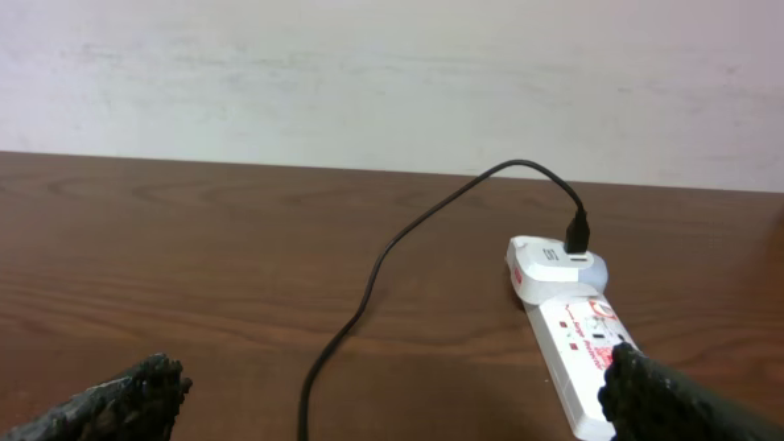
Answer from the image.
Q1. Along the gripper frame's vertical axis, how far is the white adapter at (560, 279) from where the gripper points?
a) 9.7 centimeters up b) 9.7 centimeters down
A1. b

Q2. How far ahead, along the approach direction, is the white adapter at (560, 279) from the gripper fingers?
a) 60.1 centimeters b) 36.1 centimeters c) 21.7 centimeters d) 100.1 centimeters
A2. c

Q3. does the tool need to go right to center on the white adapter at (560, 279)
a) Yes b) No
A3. a

